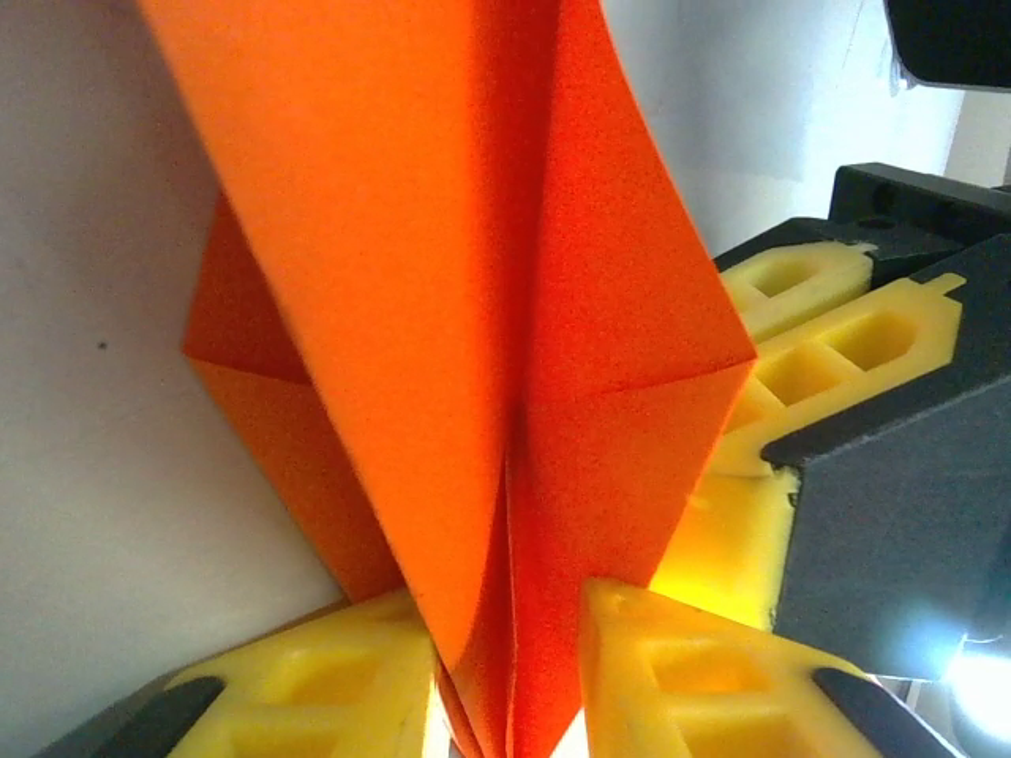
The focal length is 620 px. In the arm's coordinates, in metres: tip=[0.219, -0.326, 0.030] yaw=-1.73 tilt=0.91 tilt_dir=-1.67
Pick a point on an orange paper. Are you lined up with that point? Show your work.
Orange paper: pixel (507, 346)
Spot straight below the gripper: (516, 609)
Gap right in the image ≈ -0.003 m
Gap up in the image ≈ 0.043 m
Image right, in the arm's axes = (cos(yaw), sin(yaw)) = (cos(-1.73), sin(-1.73)) = (-0.159, -0.987)
Image up, in the arm's axes = (-sin(yaw), cos(yaw)) = (0.987, -0.159)
Move = gap right × image right + gap up × image up = -0.003 × (-0.159, -0.987) + 0.043 × (0.987, -0.159) = (0.043, -0.004) m
Goal = tip + move = (0.219, -0.326) + (0.043, -0.004) = (0.262, -0.330) m
Length of the move = √(0.043² + (-0.004)²) = 0.043 m
Lined up (within 0.02 m)? 0.043 ≥ 0.02, so no
